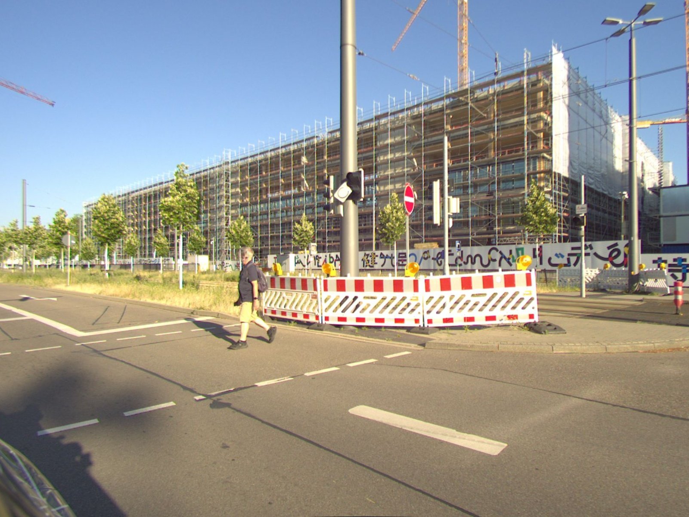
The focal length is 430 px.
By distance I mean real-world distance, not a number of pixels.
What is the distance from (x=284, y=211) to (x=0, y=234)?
36.5 metres

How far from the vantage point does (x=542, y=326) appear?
7.39 metres

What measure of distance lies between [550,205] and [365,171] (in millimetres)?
45692

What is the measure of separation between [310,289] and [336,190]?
54709mm

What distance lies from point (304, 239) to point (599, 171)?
1554 inches

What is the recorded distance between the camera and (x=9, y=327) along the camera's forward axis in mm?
10614

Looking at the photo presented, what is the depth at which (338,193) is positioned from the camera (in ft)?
208

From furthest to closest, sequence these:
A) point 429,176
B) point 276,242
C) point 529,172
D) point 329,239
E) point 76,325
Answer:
point 276,242, point 329,239, point 429,176, point 529,172, point 76,325

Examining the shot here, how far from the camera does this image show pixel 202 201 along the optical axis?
20096mm

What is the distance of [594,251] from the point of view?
29.9 meters

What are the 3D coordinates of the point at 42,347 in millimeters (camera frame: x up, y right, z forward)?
(-1539, -5333, 7903)

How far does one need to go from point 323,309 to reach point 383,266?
35932mm

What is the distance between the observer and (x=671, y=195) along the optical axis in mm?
41168

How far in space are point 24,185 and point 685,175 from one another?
237 ft

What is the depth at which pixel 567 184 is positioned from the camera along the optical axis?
152ft

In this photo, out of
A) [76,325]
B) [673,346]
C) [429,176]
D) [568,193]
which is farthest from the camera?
[429,176]

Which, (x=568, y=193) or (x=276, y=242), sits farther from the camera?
(x=276, y=242)

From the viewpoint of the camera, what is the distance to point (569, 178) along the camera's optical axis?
142 ft

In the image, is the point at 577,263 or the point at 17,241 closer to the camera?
the point at 577,263

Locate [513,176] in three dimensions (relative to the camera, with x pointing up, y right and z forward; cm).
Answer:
(813, 1729, 4299)

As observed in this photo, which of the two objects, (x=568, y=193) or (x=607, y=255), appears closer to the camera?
(x=607, y=255)

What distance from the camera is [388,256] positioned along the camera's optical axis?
47.3 m

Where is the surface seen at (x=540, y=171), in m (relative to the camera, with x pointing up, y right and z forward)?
(8.25, 19.19, 41.01)
